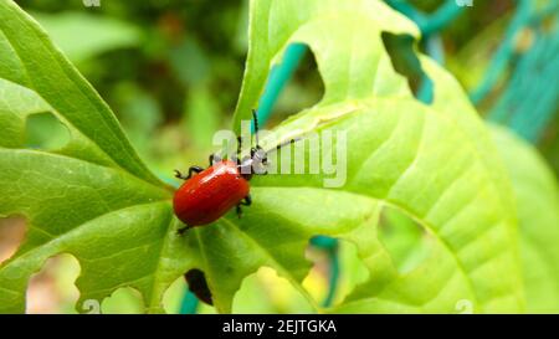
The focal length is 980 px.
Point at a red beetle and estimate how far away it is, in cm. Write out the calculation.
Position in the image: (219, 186)
Edge pixels: (179, 217), (293, 140)
Apparent size = √((293 - 179)² + (217 - 140)²) = 138 px
True size ≈ 1.0 cm
Depth = focal length · true size / apparent size = 980 · 1.0 / 138 = 7.1 cm
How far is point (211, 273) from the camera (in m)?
0.073
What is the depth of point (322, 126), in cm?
7.5
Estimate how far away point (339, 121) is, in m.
0.076
